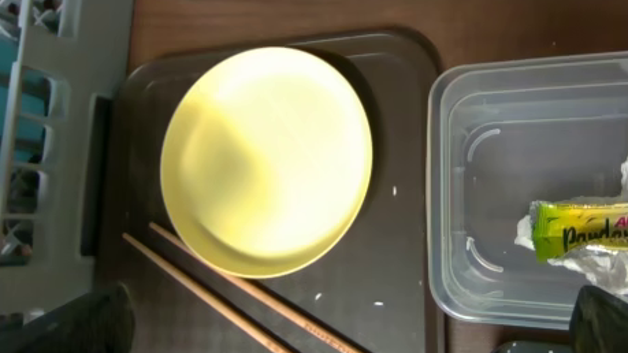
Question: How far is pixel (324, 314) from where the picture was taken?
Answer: That's 34.5 centimeters.

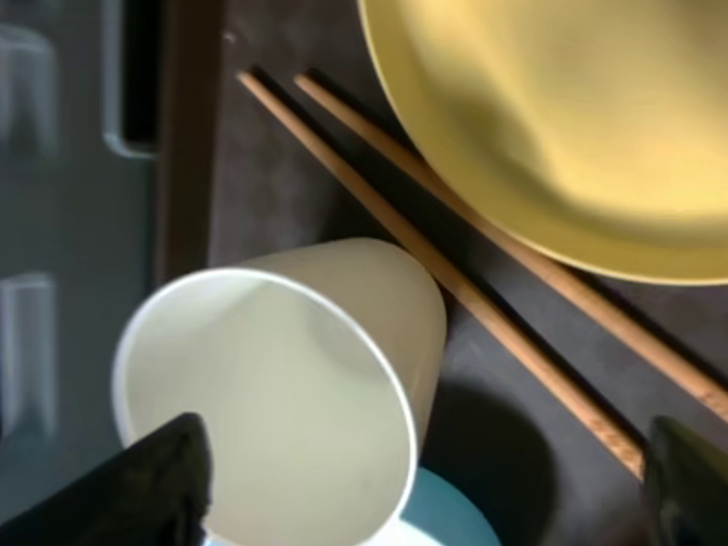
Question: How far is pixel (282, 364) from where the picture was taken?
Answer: That's 20.2 centimeters.

